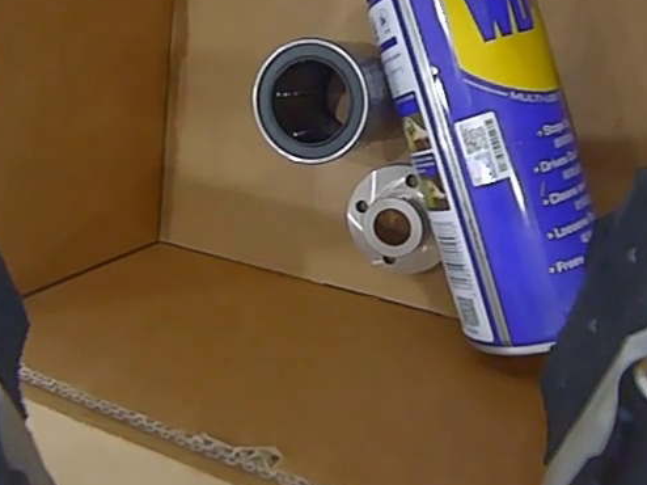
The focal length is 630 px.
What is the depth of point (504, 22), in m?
0.234
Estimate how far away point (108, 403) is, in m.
0.222
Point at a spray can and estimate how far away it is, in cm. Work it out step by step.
Pixel: (452, 7)
Edge pixels: (406, 133), (559, 86)
Apparent size = sqrt((559 - 406)^2 + (133 - 86)^2) = 160 px
Real size ≈ 6.2 cm
Depth = focal length * real size / apparent size = 630 * 6.2 / 160 = 24.4 cm
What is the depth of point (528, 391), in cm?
25.6
